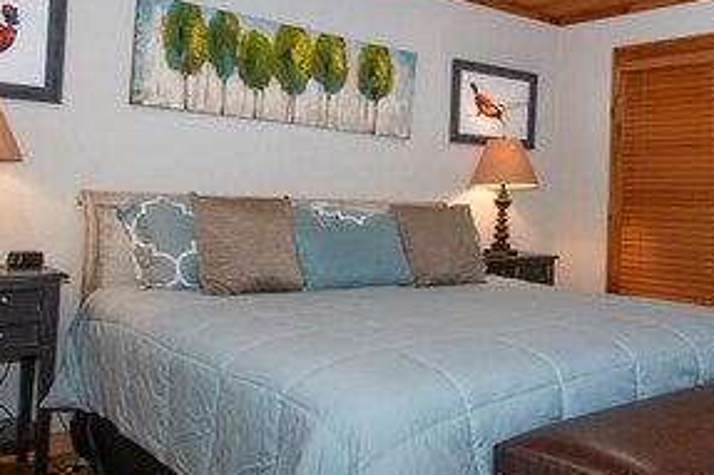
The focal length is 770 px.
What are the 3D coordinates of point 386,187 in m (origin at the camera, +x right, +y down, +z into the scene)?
(0.19, -0.28, 4.36)

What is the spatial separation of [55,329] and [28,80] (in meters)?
1.01

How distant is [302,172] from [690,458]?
282 cm

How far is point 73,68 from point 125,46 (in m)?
0.23

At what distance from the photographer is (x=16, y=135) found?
11.1 feet

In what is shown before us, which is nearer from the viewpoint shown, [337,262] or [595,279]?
[337,262]

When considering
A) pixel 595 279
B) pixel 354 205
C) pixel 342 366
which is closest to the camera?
pixel 342 366

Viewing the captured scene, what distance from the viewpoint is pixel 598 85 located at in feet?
15.8

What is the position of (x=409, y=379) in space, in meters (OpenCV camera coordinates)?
(0.13, 0.32, 1.76)

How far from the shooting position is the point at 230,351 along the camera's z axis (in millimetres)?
2128

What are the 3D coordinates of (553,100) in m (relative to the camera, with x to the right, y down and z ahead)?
(1.35, -0.94, 5.09)

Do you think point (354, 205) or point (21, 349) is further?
point (354, 205)

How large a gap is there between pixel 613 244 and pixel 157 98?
9.11 feet

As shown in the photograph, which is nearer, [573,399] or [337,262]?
[573,399]

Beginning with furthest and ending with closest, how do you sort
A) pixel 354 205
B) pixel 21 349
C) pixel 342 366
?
1. pixel 354 205
2. pixel 21 349
3. pixel 342 366

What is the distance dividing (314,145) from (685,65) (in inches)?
86.9

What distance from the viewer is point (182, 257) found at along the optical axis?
3179 millimetres

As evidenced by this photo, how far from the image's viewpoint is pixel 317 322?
2383mm

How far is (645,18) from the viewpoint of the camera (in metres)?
4.47

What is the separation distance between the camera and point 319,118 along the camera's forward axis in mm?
4078

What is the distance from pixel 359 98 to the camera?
4.20 metres

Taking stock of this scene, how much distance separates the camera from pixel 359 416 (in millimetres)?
1637

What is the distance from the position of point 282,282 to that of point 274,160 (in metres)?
1.07
